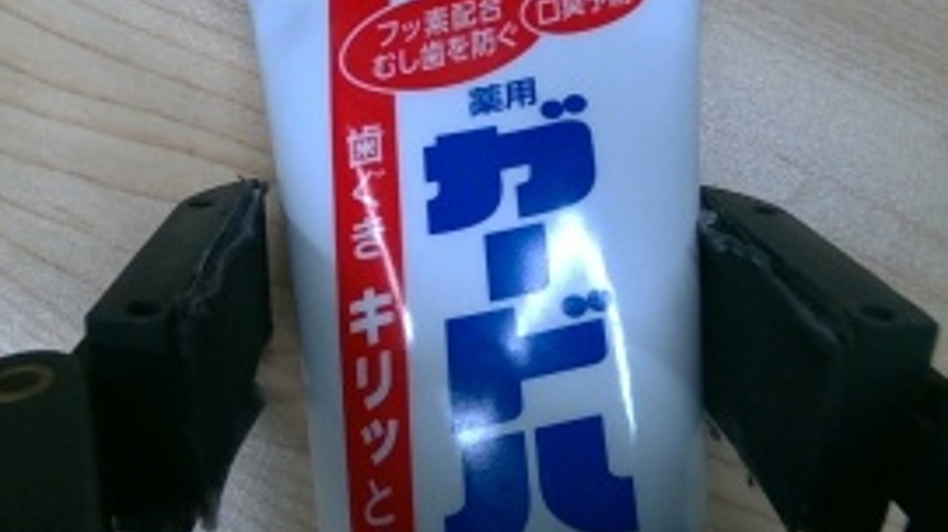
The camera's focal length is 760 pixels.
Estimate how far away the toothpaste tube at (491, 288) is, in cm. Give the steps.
True size ≈ 4.3 cm
Endpoints: (295, 288), (694, 288)
Size in pixels = 694 − 295 = 399 px
Depth = focal length × true size ÷ size in pixels = 760 × 4.3 ÷ 399 = 8.2 cm
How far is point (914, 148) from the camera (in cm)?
11.1
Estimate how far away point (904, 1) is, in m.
0.112
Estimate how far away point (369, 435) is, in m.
0.081
